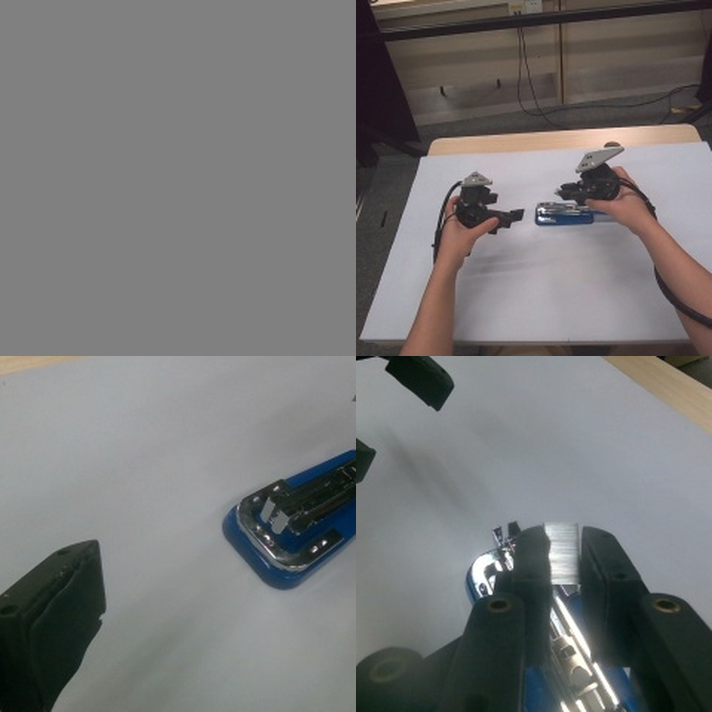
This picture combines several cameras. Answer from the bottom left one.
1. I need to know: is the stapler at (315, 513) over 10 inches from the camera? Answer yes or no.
No.
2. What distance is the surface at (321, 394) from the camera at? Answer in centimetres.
Approximately 29.2 centimetres.
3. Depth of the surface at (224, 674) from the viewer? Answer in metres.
Approximately 0.150 metres.
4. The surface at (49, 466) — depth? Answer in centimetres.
Approximately 21.1 centimetres.
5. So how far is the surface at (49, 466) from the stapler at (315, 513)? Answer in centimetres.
Approximately 16.1 centimetres.
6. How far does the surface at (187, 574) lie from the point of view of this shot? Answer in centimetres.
Approximately 17.8 centimetres.
